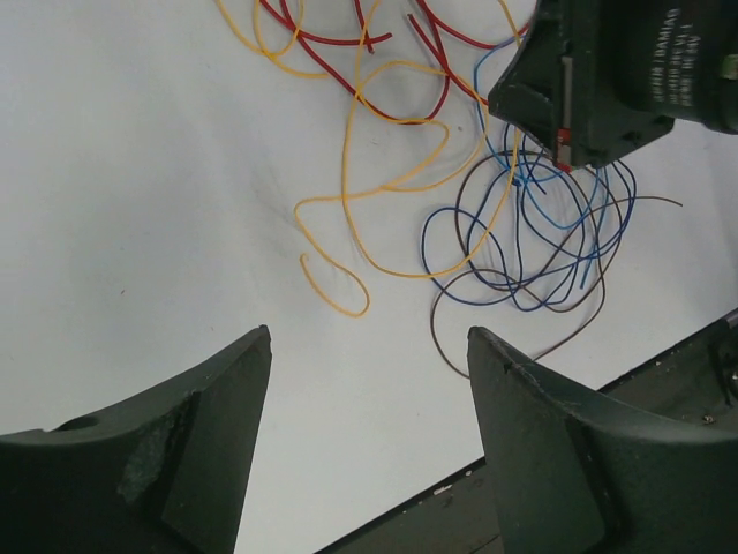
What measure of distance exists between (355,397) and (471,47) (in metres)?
0.273

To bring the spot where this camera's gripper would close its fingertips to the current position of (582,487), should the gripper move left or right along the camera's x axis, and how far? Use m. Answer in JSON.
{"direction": "right", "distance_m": 0.034}

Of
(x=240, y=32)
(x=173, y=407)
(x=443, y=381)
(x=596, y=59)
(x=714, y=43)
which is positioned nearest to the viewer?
(x=173, y=407)

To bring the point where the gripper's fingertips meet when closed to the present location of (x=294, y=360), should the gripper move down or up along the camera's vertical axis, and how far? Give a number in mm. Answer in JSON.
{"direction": "down", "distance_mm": 36}

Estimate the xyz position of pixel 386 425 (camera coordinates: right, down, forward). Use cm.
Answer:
(1.0, 10.6, 32.9)

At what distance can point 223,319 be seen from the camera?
0.287 m

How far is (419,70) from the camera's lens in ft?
1.065

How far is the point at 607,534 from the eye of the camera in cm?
6.6

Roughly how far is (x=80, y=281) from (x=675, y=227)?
481 mm

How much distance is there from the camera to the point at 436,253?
1.101 ft

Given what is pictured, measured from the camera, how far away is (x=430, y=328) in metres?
0.337

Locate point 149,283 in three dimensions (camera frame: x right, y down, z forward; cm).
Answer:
(-13.6, 0.2, 27.2)

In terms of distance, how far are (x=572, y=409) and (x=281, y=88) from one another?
0.908ft

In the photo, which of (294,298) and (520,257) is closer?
(294,298)

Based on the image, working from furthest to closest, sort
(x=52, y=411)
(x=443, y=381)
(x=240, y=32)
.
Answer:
(x=443, y=381), (x=240, y=32), (x=52, y=411)

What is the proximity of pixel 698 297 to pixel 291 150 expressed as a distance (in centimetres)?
40.3

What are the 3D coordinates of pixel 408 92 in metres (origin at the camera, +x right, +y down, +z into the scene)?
(0.026, -0.135, 0.322)

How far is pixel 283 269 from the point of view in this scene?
29.9 centimetres

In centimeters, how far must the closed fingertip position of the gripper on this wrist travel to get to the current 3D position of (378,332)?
17.5

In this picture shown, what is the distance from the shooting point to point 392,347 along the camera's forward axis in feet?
1.074

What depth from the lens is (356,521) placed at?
1.063ft

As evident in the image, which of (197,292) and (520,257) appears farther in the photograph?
(520,257)

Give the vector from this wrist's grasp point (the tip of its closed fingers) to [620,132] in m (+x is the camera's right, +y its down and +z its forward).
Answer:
(0.106, -0.080, 0.038)

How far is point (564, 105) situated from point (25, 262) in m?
0.289

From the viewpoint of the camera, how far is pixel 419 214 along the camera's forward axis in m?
0.329

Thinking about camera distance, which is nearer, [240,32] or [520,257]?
[240,32]

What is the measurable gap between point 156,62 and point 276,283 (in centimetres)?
15.1
